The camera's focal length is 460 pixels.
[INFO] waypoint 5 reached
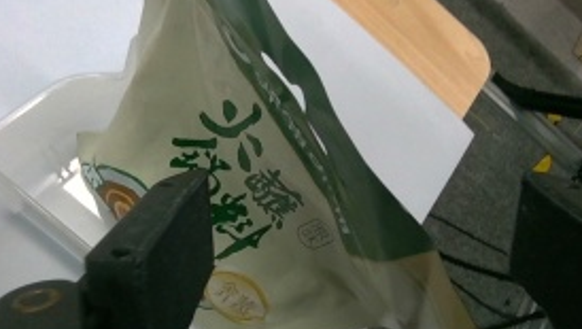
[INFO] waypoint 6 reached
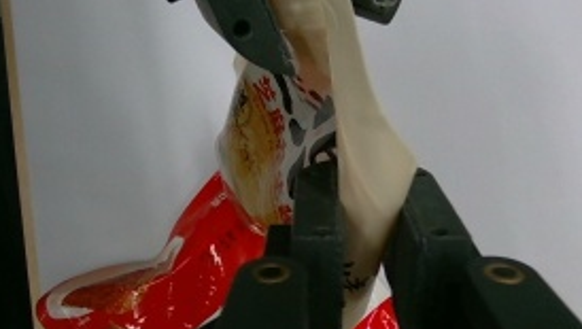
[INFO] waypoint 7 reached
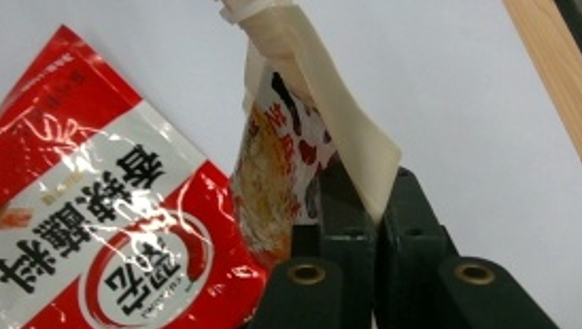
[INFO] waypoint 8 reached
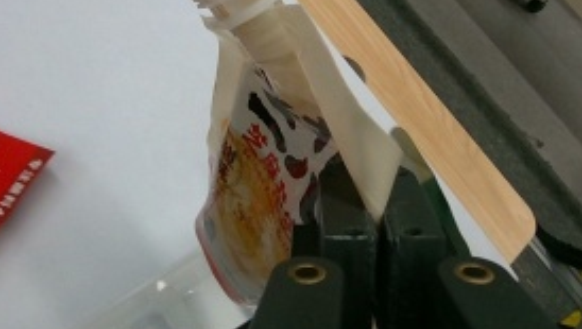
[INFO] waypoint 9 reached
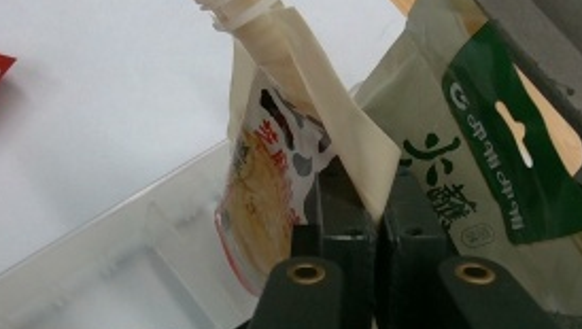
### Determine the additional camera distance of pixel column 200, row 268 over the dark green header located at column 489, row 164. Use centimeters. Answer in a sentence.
My estimate is 8.5 cm.

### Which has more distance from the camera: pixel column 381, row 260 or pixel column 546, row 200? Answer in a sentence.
It would be pixel column 546, row 200.

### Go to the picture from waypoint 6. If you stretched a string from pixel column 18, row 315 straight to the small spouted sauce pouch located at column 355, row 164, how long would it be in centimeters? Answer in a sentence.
That's roughly 31.2 cm.

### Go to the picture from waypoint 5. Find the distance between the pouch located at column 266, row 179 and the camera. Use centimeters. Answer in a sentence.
It's roughly 14.3 cm from the lens.

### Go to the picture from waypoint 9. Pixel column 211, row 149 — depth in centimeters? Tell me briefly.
Close to 28.7 cm.

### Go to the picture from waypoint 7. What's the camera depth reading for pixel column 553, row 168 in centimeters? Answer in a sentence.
That's 38.2 cm.

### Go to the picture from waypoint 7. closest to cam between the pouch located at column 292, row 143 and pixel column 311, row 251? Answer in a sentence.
It's pixel column 311, row 251.

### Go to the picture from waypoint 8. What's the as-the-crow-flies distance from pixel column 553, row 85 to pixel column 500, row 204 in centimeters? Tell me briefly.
Around 131.2 cm.

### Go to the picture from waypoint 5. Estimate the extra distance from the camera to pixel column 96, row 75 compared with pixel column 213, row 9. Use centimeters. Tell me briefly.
Something like 8.8 cm.

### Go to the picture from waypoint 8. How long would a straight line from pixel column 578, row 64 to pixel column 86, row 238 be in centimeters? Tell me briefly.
Close to 183.3 cm.

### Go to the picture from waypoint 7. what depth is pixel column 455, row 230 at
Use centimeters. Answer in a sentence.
I'd say 34.7 cm.

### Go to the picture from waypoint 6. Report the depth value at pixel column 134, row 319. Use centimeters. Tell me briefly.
Estimated at 23.1 cm.

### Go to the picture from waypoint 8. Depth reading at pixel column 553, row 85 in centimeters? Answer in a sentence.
It's about 152.8 cm away.

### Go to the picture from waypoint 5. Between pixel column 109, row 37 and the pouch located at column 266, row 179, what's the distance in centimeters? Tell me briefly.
Approximately 15.7 cm.

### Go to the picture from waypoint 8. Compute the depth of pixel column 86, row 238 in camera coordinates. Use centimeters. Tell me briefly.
Estimated at 30.8 cm.

